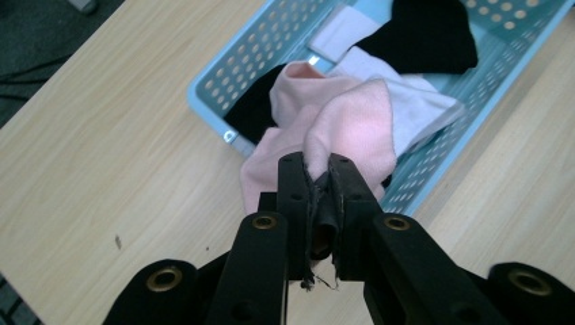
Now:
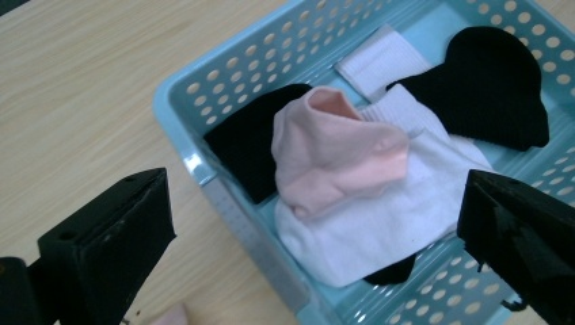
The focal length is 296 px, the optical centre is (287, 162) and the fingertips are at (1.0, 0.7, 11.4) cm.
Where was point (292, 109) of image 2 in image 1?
[277, 81]
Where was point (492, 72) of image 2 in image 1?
[429, 18]
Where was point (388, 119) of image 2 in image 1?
[350, 73]
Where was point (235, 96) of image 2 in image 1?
[238, 85]
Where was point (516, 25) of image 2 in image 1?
out of view
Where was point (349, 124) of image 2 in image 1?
[316, 82]
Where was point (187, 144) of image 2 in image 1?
[217, 121]
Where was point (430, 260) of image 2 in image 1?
[406, 169]
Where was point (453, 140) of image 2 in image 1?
[404, 77]
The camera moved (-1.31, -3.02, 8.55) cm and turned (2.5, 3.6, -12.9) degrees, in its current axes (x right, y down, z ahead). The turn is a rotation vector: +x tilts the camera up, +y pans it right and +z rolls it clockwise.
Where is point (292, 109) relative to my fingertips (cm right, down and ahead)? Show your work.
Match in image 1: (277, 81)
Lens distortion: small
Without the rotation = (277, 81) rotated by (-2.5, -3.6, 12.9) degrees = (275, 92)
Parallax in x = 275 - 292 = -17 px
Pixels from centre = 275 - 287 = -12 px
Depth = (focal length * move right - pixels from centre * move ahead) / parallax = (296 * (-1.31) - (-12) * 8.55) / (-17) = (-387.76 - (-102.6)) / (-17) = -285.16 / (-17) = 16.8 cm
Right of the camera = (x - centre x) * depth / focal length = (292 - 287) * 16.8 / 296 = 0.3 cm
Down from the camera = (y - centre y) * depth / focal length = (109 - 162) * 16.8 / 296 = -3.0 cm
Offset = (right, down, depth) - fingertips = (0.3, -3.0, 16.8) - (1.0, 0.7, 11.4) = (-0.7, -3.7, 5.4) cm
Would the fingertips close on that exact spot? no
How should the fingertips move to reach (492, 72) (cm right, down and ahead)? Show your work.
Match in image 1: (429, 18)
Lens distortion: small
Without the rotation = (429, 18) rotated by (-2.5, -3.6, 12.9) degrees = (430, 69)
Parallax in x = 430 - 492 = -62 px
Pixels from centre = 430 - 287 = 143 px
Depth = (focal length * move right - pixels from centre * move ahead) / parallax = (296 * (-1.31) - 143 * 8.55) / (-62) = (-387.76 - 1222.65) / (-62) = -1610.41 / (-62) = 26.0 cm
Right of the camera: about 18.3 cm
Down from the camera: about -8.1 cm
Offset = (right, down, depth) - fingertips = (18.3, -8.1, 26.0) - (1.0, 0.7, 11.4) = (17.3, -8.8, 14.6) cm
Would the fingertips close on that exact spot? no
